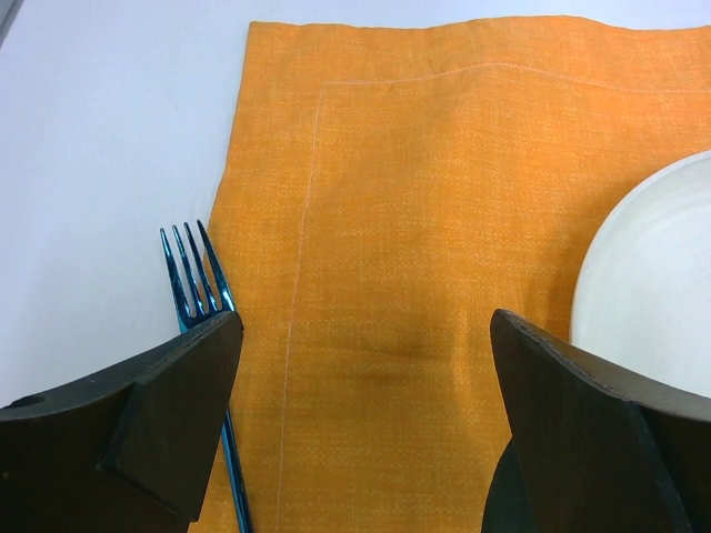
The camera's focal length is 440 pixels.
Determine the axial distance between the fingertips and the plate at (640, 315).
0.019 meters
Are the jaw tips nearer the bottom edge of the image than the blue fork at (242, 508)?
no
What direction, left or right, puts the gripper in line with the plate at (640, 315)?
right
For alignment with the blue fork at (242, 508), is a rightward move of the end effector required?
no
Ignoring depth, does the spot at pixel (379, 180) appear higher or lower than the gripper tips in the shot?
higher
